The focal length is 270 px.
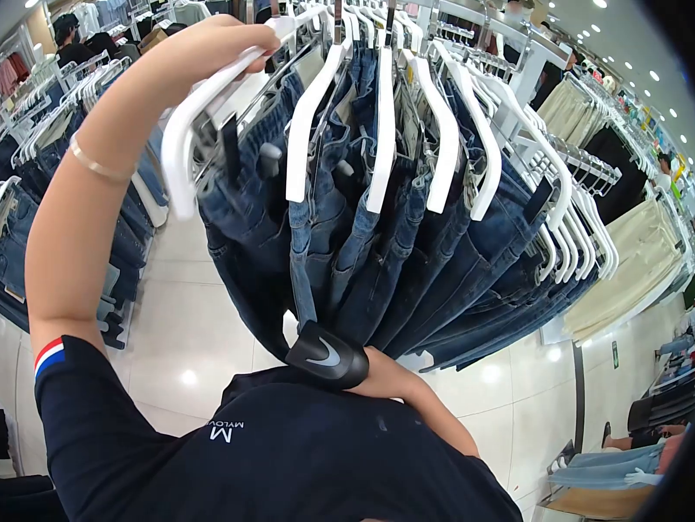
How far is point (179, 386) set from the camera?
1054 mm

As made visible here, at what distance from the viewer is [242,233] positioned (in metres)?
0.224

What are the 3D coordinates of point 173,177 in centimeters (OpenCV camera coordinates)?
(-9.4, -4.6, 11.8)

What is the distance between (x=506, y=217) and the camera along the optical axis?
28.0 cm

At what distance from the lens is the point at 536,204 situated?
23.2 centimetres

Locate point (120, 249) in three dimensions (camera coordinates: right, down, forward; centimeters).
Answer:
(-109.5, -5.5, 94.7)

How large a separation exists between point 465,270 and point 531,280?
0.149 metres

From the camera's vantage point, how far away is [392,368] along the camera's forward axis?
1.122ft

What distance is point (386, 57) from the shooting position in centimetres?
22.3

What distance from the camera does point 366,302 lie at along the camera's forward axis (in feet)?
1.237

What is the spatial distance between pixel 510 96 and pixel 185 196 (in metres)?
0.357

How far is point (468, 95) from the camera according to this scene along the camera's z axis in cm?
22.7

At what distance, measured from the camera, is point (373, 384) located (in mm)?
323

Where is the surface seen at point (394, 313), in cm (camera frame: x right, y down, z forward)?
(8.1, 8.9, 44.8)
